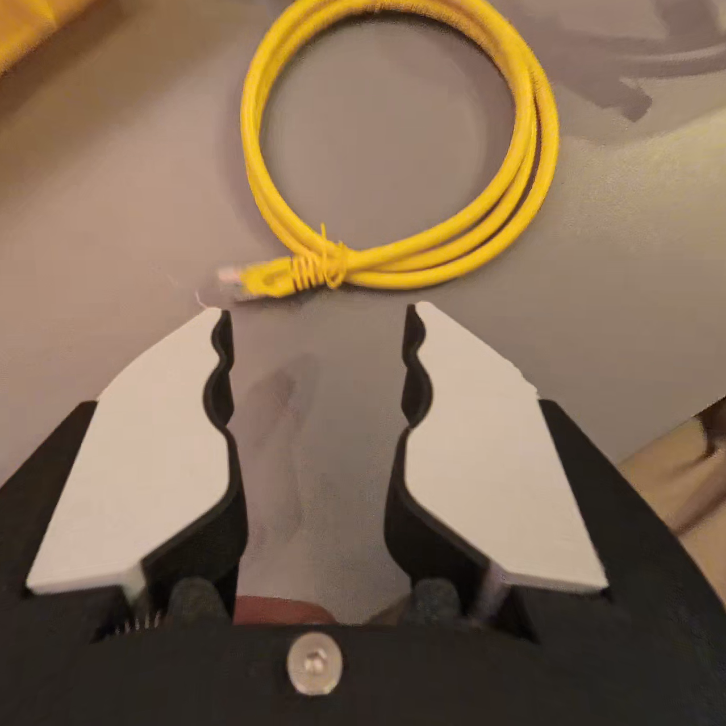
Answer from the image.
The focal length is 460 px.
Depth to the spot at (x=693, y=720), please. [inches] About 2.1 inches.
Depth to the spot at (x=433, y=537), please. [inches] About 2.7 inches.
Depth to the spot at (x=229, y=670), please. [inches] About 1.9 inches.
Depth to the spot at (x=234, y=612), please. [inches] About 7.2 inches.
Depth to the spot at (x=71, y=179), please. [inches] About 6.5 inches.
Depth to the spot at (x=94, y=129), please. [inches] About 6.4 inches.
